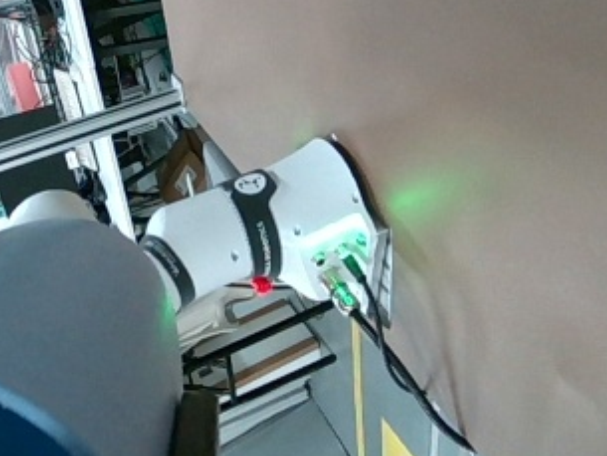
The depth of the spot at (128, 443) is 12.3 centimeters.
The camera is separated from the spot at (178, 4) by 139.8 centimeters.
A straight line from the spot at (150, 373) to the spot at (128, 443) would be 2.5 centimeters long.
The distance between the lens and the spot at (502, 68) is 61.9 centimeters.
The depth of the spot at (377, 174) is 89.3 centimeters.
